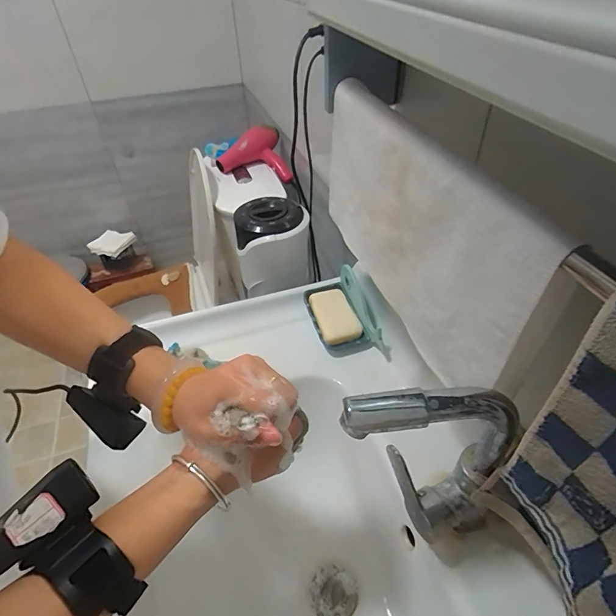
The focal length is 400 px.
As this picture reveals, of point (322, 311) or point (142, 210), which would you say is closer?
point (322, 311)

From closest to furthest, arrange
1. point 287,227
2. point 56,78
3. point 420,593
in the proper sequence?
point 420,593, point 287,227, point 56,78

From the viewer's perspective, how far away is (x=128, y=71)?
5.025 feet

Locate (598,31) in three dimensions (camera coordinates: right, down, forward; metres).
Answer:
(0.099, -0.095, 0.136)

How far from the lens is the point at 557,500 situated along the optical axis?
0.279 metres

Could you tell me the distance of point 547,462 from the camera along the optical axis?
0.274 meters

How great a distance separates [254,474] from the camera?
32.2cm

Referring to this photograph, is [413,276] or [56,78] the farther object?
[56,78]

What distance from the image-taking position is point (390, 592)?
1.589 feet

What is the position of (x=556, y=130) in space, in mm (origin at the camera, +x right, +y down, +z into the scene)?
(105, -75, 168)

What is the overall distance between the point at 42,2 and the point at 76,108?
1.072 ft

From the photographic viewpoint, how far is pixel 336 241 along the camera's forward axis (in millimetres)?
946

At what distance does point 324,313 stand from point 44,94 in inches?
54.60

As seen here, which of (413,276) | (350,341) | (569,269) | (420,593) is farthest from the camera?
(350,341)

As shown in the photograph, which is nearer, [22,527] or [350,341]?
[22,527]

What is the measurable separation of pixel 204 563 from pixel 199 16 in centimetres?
169.2

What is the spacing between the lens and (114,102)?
1.507m

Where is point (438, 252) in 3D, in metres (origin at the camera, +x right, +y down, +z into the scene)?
(0.112, -0.048, 0.341)

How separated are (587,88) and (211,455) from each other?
312 millimetres

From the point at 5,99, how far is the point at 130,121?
38.6 cm

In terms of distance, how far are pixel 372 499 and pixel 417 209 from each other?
404 millimetres

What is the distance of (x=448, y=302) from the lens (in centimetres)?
34.5

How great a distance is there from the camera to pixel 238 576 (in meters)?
0.471
